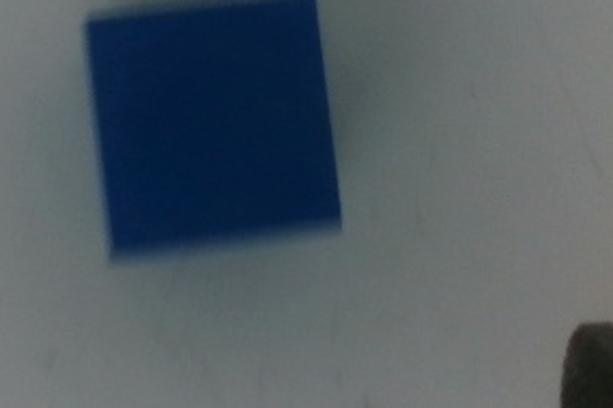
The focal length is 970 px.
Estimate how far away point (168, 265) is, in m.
0.252
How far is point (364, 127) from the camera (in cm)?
25.5
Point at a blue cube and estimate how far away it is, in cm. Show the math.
Position in the image: (211, 123)
Edges: (199, 5), (227, 244)
Apparent size = √((227 - 199)² + (244 - 5)²) = 241 px
Real size ≈ 5.0 cm
Depth = focal length × real size / apparent size = 970 × 5.0 / 241 = 20.1 cm
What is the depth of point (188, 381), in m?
0.253
